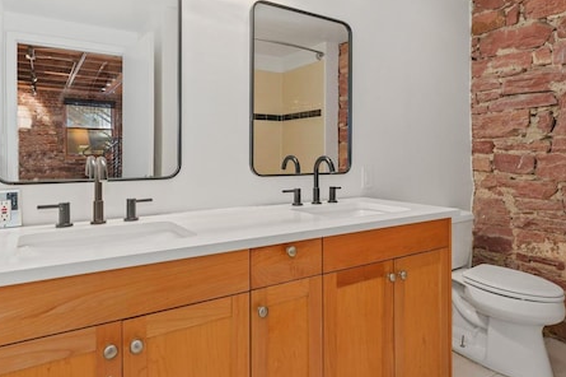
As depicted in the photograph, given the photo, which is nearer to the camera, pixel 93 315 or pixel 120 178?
pixel 93 315

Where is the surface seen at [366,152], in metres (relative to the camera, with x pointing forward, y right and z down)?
(2.24, 0.49, -0.21)

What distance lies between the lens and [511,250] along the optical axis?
2.62 metres

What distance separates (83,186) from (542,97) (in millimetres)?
2612

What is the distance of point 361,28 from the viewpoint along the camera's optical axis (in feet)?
7.12

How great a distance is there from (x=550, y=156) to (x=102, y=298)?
2570 mm

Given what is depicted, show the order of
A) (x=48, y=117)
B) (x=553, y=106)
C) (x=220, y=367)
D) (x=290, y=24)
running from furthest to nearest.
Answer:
(x=553, y=106) → (x=290, y=24) → (x=48, y=117) → (x=220, y=367)

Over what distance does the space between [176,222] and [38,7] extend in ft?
3.01

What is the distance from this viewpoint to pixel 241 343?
3.91 feet

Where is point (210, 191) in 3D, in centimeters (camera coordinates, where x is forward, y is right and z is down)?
(172, -32, 1)

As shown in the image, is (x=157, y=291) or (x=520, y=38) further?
(x=520, y=38)

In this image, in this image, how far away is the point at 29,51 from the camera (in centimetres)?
136

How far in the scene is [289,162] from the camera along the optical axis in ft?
6.42

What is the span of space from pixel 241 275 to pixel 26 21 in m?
1.17

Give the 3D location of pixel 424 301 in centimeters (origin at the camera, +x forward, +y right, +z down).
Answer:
(163, 58, 46)

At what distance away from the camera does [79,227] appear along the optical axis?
1.35 metres

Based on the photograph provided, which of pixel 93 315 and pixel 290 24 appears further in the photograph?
pixel 290 24

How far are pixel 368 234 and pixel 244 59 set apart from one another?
97 centimetres

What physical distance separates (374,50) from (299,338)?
5.49 ft

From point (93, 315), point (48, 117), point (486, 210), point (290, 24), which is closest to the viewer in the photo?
point (93, 315)

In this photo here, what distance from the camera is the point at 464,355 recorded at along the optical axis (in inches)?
90.4

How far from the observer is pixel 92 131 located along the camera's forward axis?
4.80ft

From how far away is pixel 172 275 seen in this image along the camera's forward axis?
107 cm
